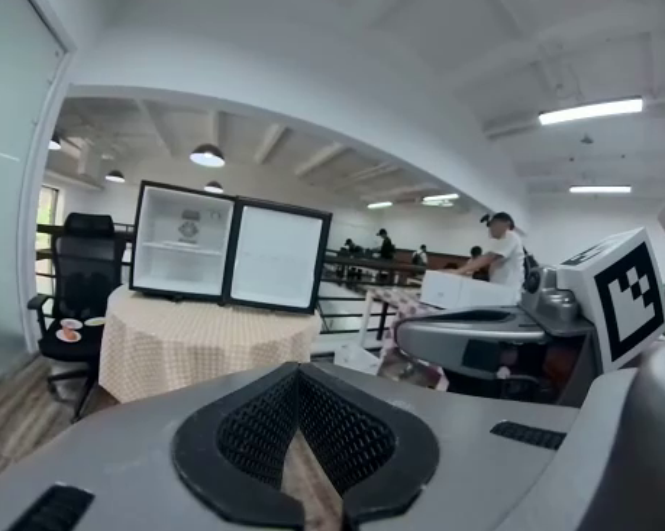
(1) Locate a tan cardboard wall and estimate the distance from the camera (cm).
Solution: no tan cardboard wall in view
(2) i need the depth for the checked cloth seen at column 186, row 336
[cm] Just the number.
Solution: 55.6
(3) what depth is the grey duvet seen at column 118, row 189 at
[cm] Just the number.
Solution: no grey duvet in view
